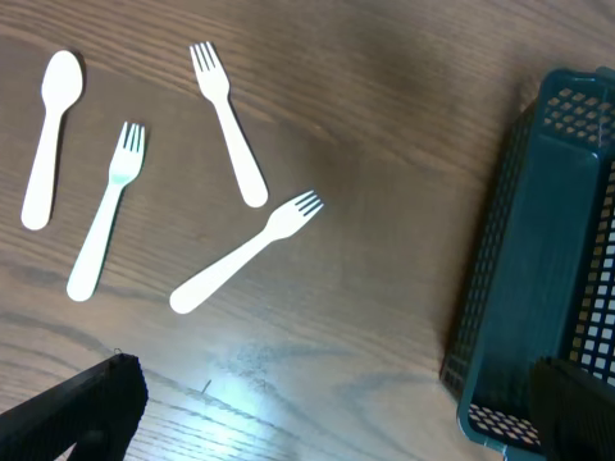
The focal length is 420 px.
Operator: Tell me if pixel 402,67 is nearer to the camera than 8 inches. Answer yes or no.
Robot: no
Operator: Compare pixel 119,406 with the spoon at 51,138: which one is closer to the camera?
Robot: That's pixel 119,406.
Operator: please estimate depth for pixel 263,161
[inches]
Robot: Looks like 15.3 inches.
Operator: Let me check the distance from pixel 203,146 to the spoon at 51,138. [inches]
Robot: About 5.2 inches apart.
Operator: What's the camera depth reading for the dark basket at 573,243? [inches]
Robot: Roughly 15.2 inches.
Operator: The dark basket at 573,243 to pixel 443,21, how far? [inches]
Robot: approx 10.1 inches
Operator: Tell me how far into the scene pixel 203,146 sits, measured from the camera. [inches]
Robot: Its depth is about 15.3 inches.
